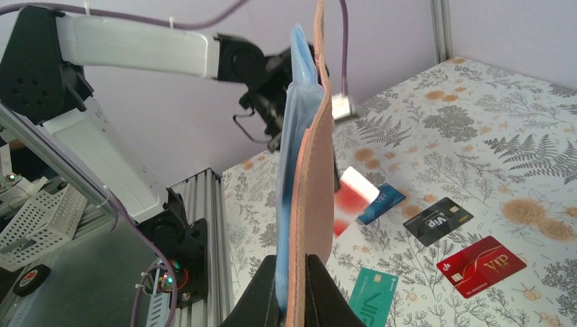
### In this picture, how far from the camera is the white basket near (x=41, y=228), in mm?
786

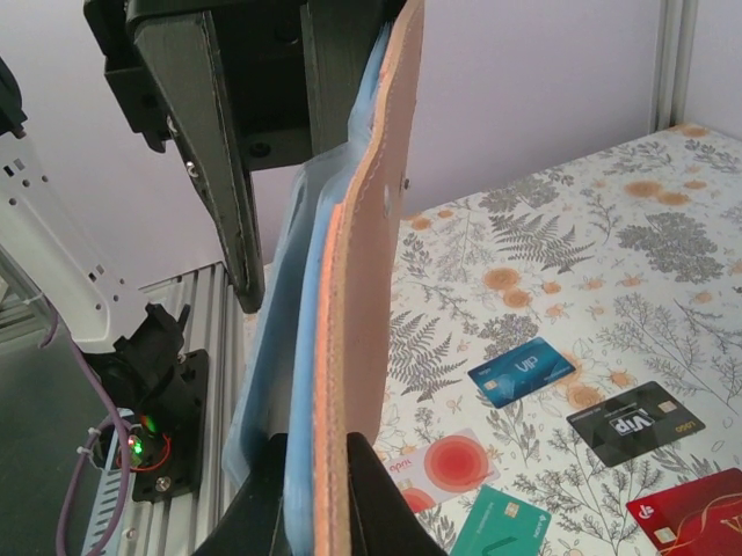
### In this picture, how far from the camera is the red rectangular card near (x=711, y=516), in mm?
340

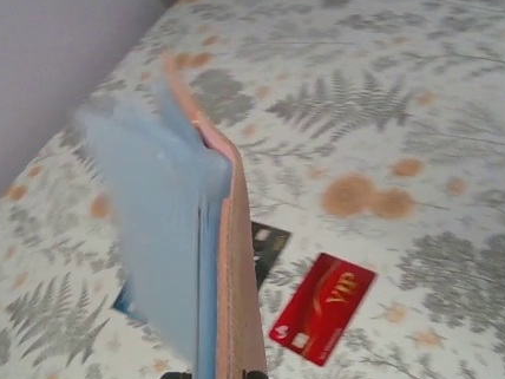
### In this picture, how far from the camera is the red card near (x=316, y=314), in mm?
397

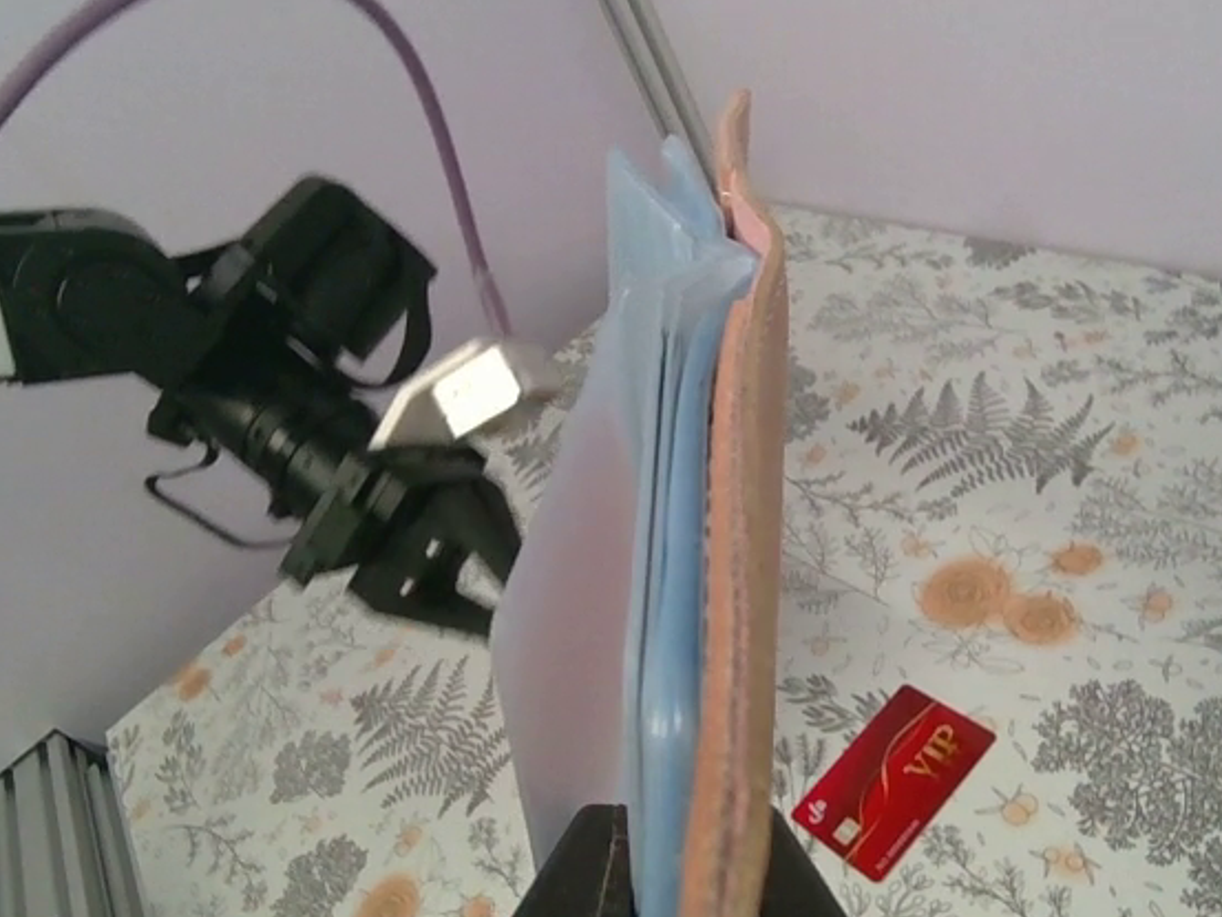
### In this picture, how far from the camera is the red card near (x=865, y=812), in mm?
420

